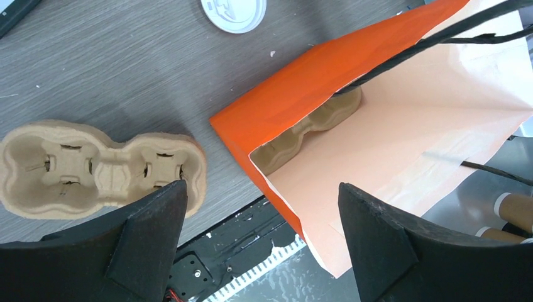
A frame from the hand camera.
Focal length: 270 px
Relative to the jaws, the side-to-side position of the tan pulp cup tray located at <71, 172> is 0.238 metres to the left.
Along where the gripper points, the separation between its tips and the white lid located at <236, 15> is 0.305 metres.
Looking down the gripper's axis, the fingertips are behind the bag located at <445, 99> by 0.140 metres.
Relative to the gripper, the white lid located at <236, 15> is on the left.
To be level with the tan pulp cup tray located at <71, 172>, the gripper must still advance 0.112 metres.
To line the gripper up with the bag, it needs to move 0.188 metres to the right.
